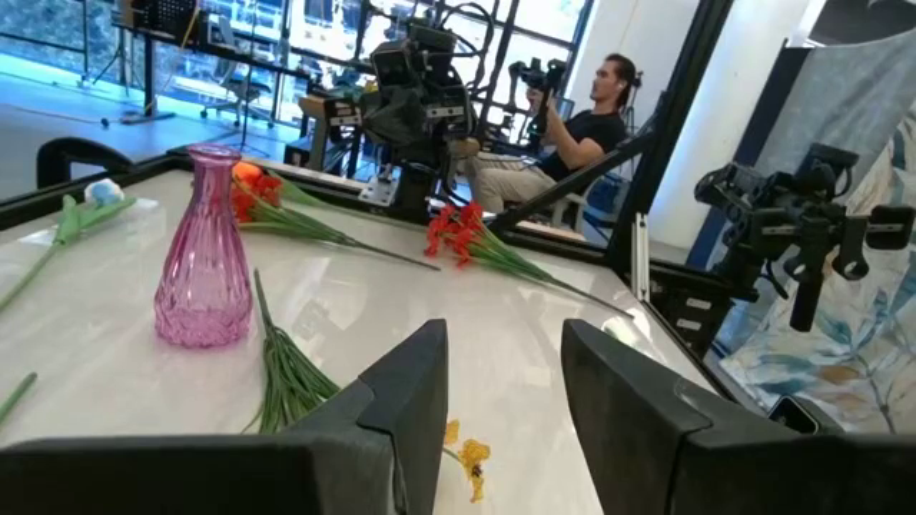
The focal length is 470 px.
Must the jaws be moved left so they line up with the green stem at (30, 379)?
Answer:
yes
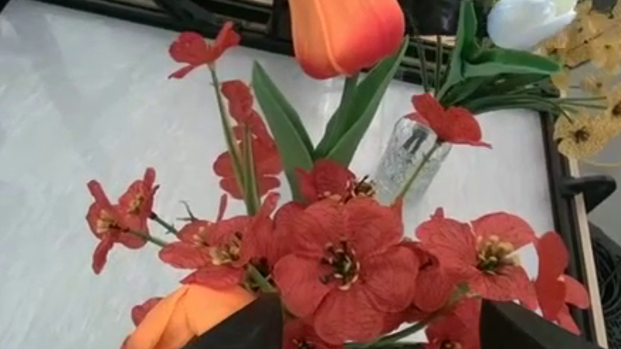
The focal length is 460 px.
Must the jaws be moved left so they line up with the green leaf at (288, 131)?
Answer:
yes
